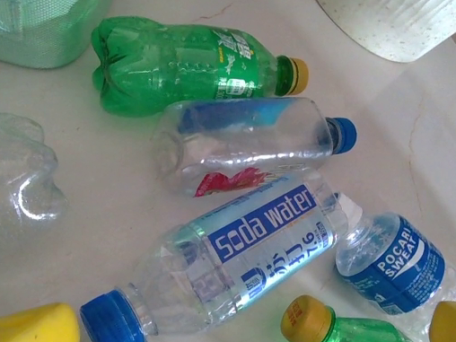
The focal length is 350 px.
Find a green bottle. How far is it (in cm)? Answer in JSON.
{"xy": [158, 65], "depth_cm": 21.0}
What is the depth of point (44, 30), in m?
0.202
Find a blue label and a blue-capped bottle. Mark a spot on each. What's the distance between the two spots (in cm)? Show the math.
Blue label: pixel (401, 280), depth ≈ 23.3 cm
Blue-capped bottle: pixel (217, 262), depth ≈ 17.6 cm
Gap in the image plane ≈ 12.0 cm
Depth gap = 23.3 − 17.6 = 5.7 cm
Distance = √(gap in the image plane² + depth gap²) = √(12.0² + 5.7²) = 13.3 cm
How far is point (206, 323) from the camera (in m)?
0.168
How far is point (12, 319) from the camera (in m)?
0.082
